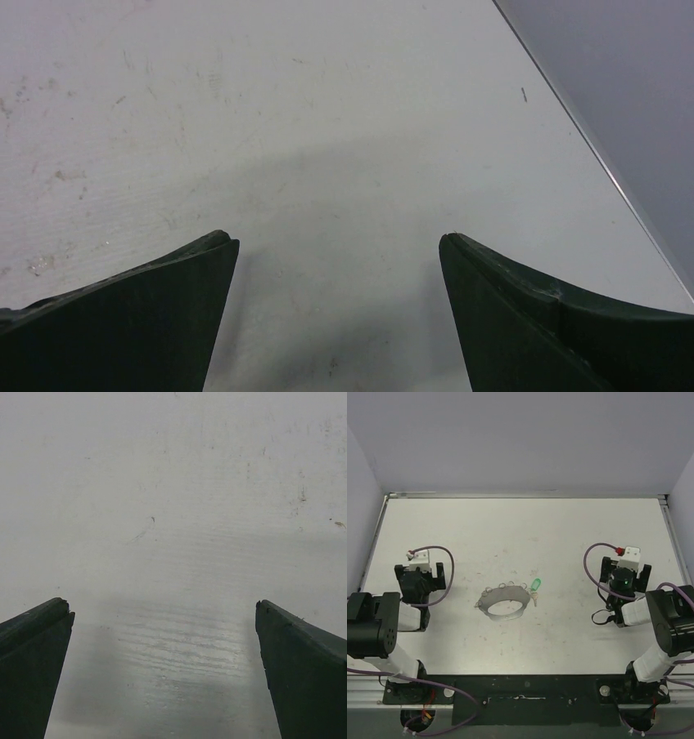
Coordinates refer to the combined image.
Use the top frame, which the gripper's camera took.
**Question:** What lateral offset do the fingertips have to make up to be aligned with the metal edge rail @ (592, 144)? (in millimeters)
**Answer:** Best guess: 201 mm to the right.

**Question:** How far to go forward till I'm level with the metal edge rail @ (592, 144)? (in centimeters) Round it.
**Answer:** 13 cm ahead.

